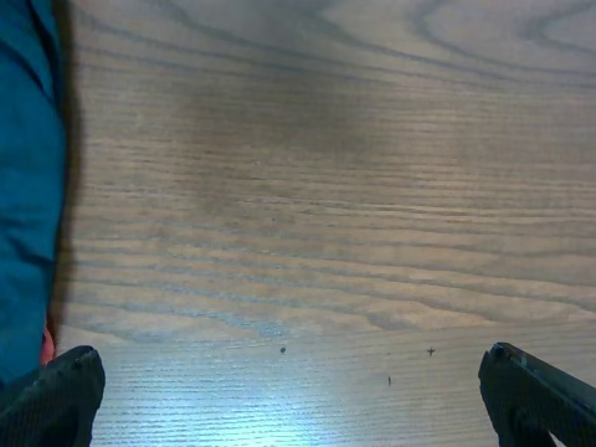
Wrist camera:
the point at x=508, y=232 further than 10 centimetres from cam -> yes
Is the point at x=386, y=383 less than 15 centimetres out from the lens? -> no
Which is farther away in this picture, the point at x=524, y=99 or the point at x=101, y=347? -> the point at x=524, y=99
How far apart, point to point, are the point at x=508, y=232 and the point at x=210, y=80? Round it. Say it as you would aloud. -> twenty-six centimetres
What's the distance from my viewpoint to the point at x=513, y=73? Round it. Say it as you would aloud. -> thirty-four centimetres
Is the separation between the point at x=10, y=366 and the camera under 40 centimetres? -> yes
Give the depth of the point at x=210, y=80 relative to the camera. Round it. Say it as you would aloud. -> thirty centimetres
